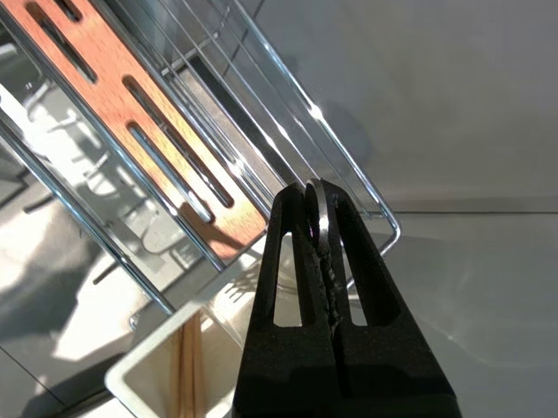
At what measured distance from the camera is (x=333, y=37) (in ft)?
1.326

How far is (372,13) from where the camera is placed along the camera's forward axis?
346 mm

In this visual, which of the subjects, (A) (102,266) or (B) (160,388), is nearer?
(B) (160,388)

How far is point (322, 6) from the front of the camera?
382 mm

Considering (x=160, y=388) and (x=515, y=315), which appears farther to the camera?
(x=515, y=315)

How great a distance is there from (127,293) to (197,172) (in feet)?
2.008

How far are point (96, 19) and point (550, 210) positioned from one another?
39.7 cm

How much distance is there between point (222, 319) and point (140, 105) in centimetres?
17.8

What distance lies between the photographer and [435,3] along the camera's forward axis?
29.7cm

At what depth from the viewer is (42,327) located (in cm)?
80.0

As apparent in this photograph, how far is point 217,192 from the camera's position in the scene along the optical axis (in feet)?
1.068

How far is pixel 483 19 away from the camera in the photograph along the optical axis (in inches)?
11.04

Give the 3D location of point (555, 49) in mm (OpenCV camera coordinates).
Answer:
(171, -99, 260)

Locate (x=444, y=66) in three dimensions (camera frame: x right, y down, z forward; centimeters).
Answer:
(13.0, -11.2, 33.1)

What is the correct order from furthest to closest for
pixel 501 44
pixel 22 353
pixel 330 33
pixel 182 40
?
pixel 22 353
pixel 182 40
pixel 330 33
pixel 501 44

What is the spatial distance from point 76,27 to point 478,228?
0.423 m

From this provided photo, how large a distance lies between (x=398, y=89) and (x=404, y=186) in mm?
148

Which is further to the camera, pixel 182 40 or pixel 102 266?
pixel 102 266

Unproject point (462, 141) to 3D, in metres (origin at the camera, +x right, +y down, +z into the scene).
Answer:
(0.165, -0.061, 0.379)

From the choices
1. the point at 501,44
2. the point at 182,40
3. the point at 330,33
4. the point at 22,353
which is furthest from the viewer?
the point at 22,353

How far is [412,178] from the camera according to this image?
483 millimetres

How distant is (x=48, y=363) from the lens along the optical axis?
806 millimetres

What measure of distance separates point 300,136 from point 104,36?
1.143 feet
